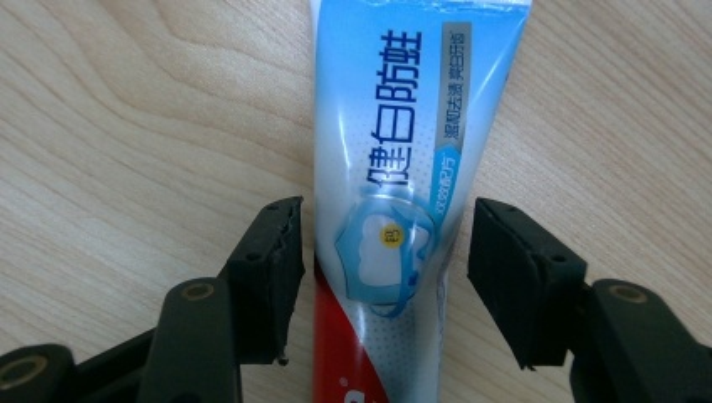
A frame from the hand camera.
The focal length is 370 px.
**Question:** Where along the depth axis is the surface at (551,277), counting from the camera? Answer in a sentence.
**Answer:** The depth of the surface at (551,277) is 2.7in.

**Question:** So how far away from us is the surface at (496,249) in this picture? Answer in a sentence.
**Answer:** Along the camera's viewing axis, the surface at (496,249) is 3.3in out.

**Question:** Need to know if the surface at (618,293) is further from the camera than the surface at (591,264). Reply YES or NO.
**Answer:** NO.

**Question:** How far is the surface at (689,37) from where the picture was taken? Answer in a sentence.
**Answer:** The surface at (689,37) has a depth from the camera of 4.4in.

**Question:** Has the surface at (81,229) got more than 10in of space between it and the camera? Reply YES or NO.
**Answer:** NO.

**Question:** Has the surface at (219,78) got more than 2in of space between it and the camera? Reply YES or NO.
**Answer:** YES.

